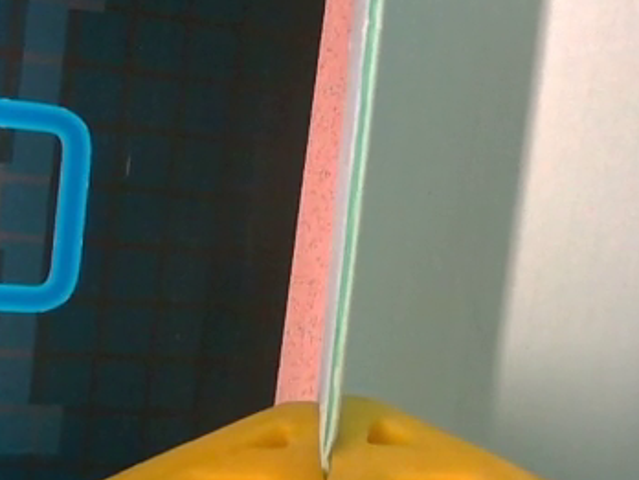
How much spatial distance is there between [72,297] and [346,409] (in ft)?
1.36

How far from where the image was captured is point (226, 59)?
463 millimetres

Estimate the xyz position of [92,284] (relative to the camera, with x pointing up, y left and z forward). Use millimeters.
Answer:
(-28, 148, 469)

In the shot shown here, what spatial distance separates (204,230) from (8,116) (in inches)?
5.62

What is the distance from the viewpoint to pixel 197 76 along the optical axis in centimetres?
46.1

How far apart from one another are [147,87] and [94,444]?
24.0 cm

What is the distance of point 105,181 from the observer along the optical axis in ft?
1.50

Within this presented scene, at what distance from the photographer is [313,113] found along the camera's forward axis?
480 mm

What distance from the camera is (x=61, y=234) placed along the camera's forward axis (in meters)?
0.46

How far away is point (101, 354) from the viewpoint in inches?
18.88

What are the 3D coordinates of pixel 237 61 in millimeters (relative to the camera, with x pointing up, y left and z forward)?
(118, 54, 465)

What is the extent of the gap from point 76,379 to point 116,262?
0.270ft

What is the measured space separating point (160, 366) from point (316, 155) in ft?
0.58

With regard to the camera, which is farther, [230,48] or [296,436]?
[230,48]

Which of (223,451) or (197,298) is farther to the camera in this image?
(197,298)

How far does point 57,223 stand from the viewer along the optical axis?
45.6cm

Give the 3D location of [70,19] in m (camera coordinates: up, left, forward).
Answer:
(0.138, 0.155, 0.434)

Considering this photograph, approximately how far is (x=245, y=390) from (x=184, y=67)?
0.23 meters

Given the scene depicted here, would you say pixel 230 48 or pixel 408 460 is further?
pixel 230 48

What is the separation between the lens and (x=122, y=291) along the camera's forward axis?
0.47m

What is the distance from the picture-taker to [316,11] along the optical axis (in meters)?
0.47
